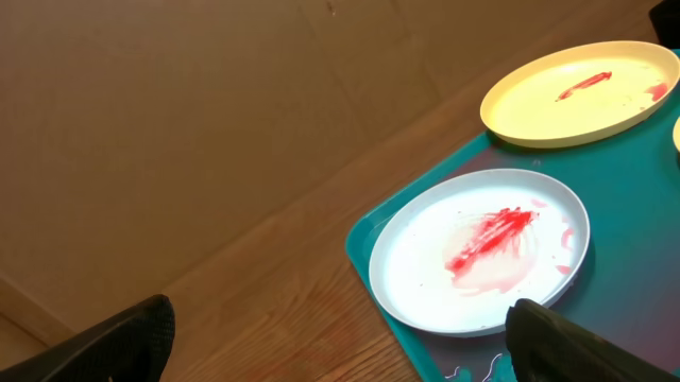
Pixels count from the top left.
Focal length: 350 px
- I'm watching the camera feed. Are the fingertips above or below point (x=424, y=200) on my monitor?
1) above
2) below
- 2
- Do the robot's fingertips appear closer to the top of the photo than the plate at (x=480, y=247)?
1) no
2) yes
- 1
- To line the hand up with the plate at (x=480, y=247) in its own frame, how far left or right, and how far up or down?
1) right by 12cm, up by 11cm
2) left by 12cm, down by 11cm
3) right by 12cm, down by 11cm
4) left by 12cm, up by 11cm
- 3
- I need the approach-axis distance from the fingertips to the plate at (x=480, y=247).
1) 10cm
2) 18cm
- 2
